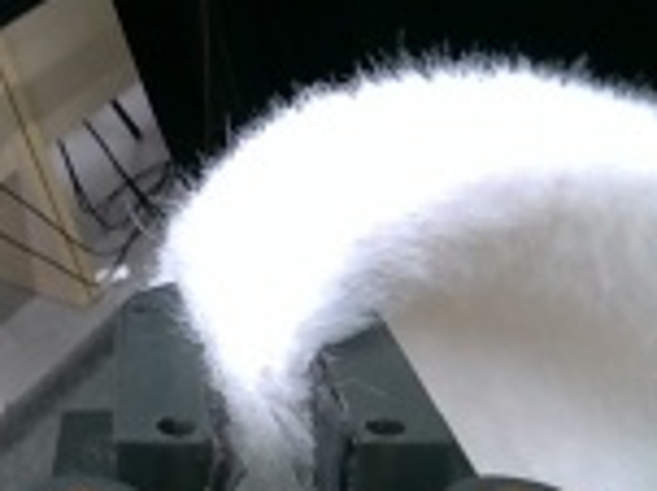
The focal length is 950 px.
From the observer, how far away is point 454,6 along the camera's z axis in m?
1.39

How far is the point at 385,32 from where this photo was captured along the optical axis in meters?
1.49

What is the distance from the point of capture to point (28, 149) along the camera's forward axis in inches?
61.89

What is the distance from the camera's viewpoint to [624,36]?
1297mm

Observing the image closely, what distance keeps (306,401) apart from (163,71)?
1428mm

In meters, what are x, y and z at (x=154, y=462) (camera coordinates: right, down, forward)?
(-0.014, 0.018, 0.075)

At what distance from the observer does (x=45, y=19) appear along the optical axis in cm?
155.9

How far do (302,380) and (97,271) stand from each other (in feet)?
5.76

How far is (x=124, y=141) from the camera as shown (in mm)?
2217

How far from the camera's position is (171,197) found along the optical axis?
6.550 feet

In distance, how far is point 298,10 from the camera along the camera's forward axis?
58.84 inches

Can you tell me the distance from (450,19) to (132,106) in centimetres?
101.4

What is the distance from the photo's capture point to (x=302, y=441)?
94mm

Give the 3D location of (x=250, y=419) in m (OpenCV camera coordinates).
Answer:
(-0.008, 0.017, 0.094)

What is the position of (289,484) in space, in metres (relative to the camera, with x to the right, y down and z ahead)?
(-0.004, 0.024, 0.093)
